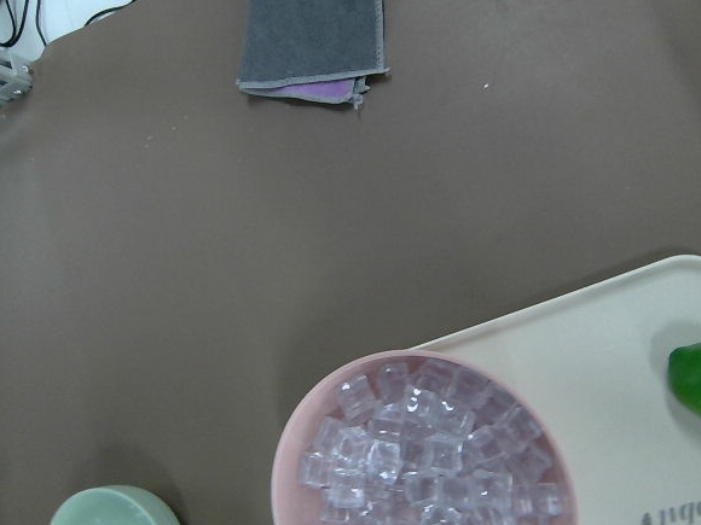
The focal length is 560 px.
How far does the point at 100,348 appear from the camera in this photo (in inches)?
22.19

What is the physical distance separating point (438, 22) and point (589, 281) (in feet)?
0.80

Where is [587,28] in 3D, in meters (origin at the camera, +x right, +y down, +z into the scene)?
(0.181, -0.179, 0.423)

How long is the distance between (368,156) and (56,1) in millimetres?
526

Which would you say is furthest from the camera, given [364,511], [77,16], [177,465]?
[77,16]

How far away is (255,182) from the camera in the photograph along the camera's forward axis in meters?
0.51

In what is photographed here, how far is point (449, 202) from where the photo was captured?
1.491 feet

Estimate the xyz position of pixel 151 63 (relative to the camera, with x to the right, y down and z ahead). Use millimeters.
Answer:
(-194, -195, 552)

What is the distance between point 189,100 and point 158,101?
0.112 feet

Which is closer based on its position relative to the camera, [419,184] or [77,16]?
[419,184]

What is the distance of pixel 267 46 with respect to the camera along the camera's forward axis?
0.50 metres

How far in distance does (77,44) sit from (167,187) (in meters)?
0.19

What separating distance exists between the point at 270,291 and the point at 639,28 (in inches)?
14.30

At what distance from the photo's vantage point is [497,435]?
0.37 m

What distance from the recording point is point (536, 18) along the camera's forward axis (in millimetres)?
436

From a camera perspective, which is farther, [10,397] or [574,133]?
[10,397]

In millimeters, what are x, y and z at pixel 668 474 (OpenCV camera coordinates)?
(229, 153, 395)

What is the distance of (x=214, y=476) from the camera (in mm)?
518

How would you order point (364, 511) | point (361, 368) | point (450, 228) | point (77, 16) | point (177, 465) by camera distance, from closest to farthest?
point (361, 368) < point (364, 511) < point (450, 228) < point (177, 465) < point (77, 16)

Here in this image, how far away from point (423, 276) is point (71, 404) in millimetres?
385

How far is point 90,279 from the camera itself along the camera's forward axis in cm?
57.0

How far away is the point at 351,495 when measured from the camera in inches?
15.86
